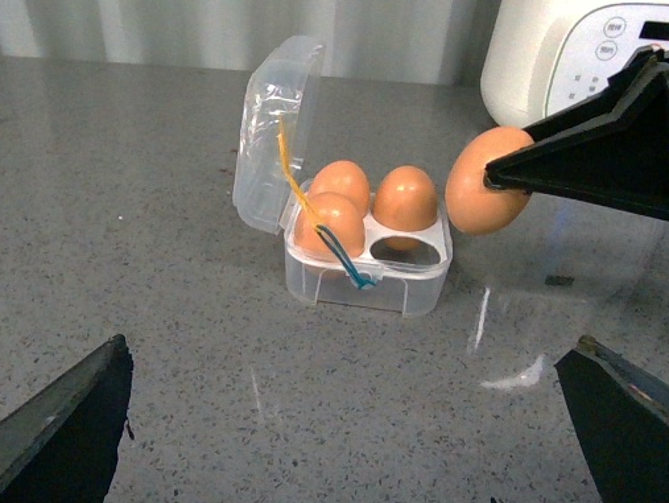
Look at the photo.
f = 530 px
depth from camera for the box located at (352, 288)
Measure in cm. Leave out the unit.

30.4

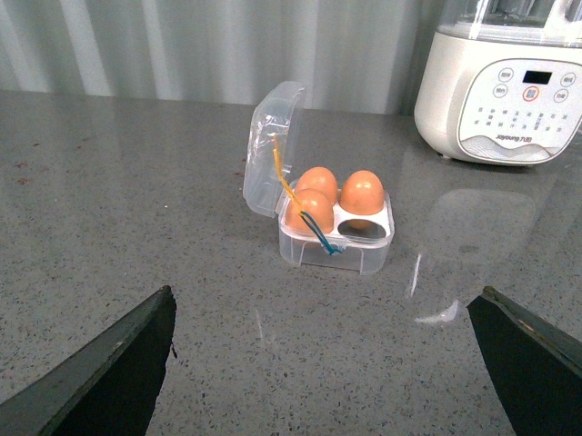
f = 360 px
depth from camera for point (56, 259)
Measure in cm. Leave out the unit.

30.8

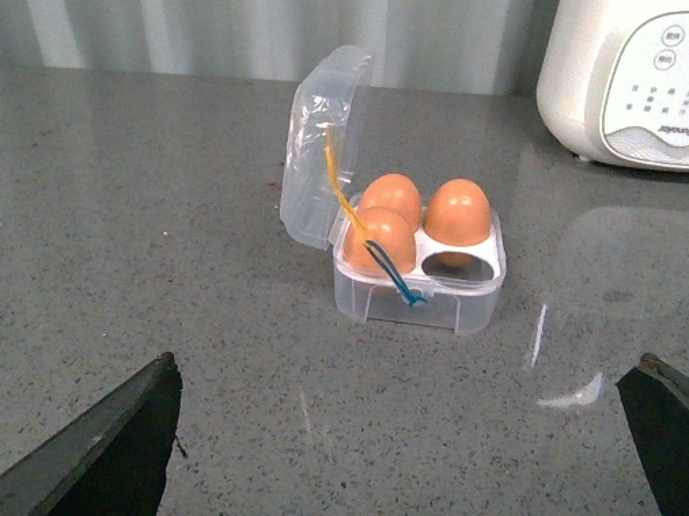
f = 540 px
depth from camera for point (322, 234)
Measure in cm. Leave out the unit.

29.7

